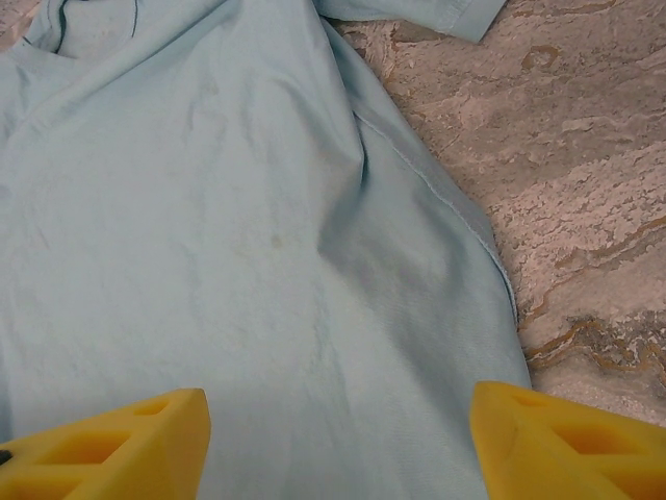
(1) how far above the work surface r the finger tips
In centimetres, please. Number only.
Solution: 10.8
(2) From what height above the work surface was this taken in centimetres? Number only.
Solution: 19.3
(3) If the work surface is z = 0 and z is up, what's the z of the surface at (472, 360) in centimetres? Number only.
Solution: 0.0
